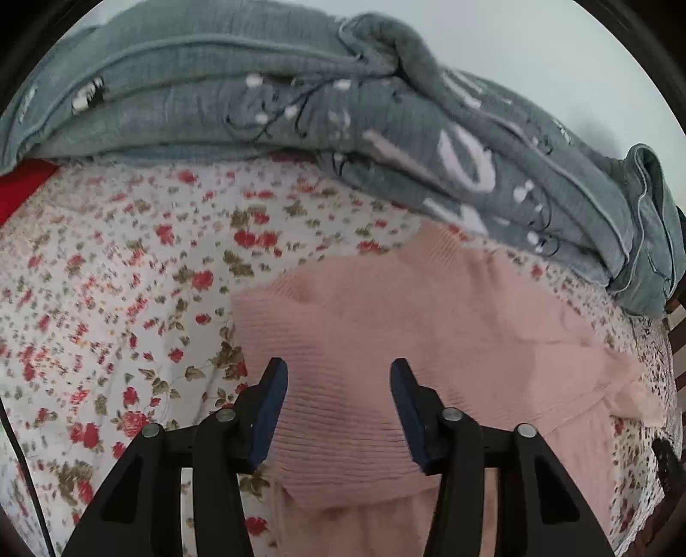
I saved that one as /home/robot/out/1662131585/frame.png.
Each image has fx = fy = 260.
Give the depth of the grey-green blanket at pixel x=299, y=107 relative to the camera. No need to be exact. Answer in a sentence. The range from the camera to the grey-green blanket at pixel x=299, y=107 is 23 cm.
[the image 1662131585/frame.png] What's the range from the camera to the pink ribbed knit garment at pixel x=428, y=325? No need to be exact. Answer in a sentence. The z-distance from the camera to the pink ribbed knit garment at pixel x=428, y=325 is 21 cm.
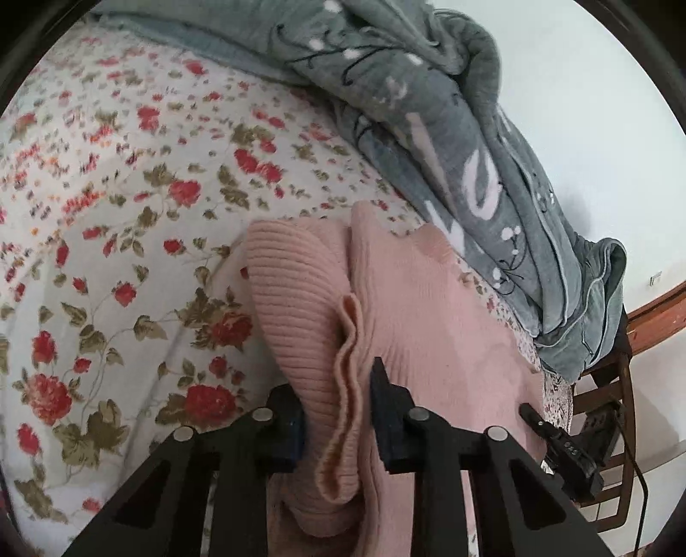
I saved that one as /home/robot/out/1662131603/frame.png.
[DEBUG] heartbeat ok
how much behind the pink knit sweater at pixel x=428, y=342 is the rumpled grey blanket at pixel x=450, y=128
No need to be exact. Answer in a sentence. The range offset of the rumpled grey blanket at pixel x=450, y=128 beyond the pink knit sweater at pixel x=428, y=342 is 5 cm.
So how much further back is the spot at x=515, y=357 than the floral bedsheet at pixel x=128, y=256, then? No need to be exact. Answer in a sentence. Behind the floral bedsheet at pixel x=128, y=256, at a greater camera distance, sits the spot at x=515, y=357, by 18 cm.
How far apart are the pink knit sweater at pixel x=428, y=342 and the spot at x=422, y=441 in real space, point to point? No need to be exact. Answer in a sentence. From the pink knit sweater at pixel x=428, y=342 to the spot at x=422, y=441 it is 11 cm.
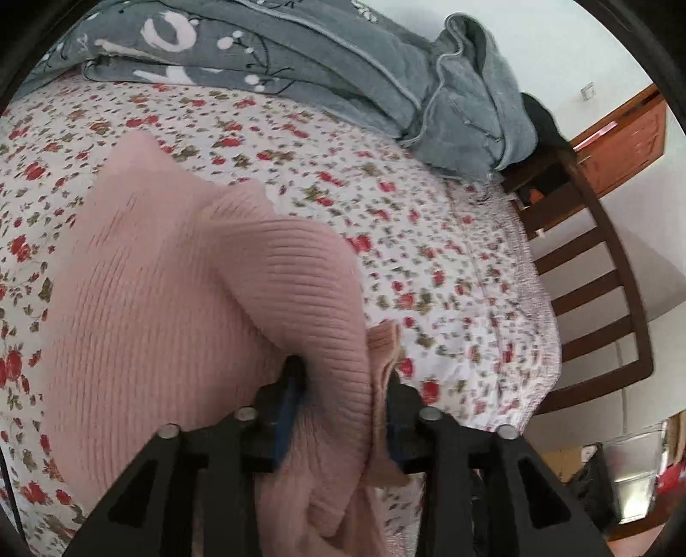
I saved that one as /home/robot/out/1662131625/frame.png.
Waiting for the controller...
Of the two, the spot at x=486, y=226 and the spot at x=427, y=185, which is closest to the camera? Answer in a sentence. Between the spot at x=486, y=226 and the spot at x=427, y=185, the one more in the foreground is the spot at x=427, y=185.
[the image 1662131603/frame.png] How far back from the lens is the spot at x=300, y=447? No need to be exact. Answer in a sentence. From the look of it, the spot at x=300, y=447 is 7 cm from the camera.
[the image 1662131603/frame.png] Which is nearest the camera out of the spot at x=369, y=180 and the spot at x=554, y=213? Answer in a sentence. Looking at the spot at x=369, y=180 and the spot at x=554, y=213, the camera sits closer to the spot at x=369, y=180.
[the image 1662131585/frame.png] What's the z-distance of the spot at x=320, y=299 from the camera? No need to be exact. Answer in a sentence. The camera is separated from the spot at x=320, y=299 by 20 cm.
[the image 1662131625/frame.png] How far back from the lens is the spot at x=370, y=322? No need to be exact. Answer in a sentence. In camera coordinates, the spot at x=370, y=322 has a depth of 22 cm.
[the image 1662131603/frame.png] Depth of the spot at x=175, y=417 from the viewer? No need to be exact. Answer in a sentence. From where the picture was taken, the spot at x=175, y=417 is about 8 cm away.
